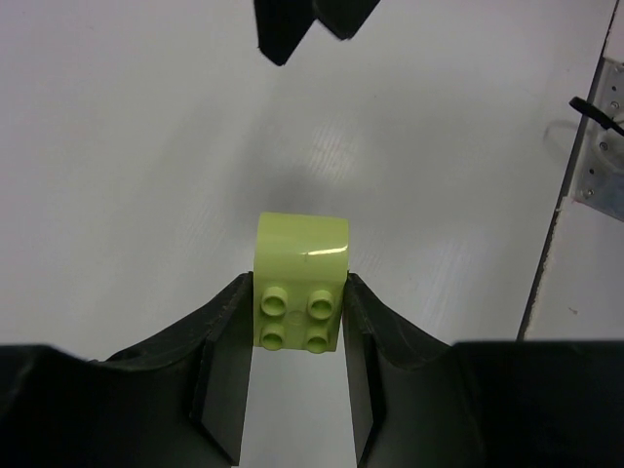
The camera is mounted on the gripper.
(1) Please, the length of the lime-green lego brick @ x=302, y=251 (centimetres)?
Solution: about 4.8 cm
(2) Give your best guess for how wide the lime-green lego brick @ x=302, y=251 is. [centimetres]
Solution: about 3.0 cm
(3) Tell me how far into the scene the lime-green lego brick @ x=302, y=251 sits, measured from the camera. [centimetres]
Solution: about 12.6 cm
